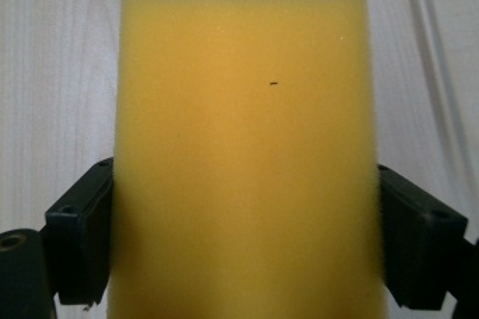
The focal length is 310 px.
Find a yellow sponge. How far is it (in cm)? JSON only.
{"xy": [247, 234], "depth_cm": 6.7}
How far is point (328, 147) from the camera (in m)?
0.069
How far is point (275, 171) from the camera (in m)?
0.068
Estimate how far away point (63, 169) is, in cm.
14.2
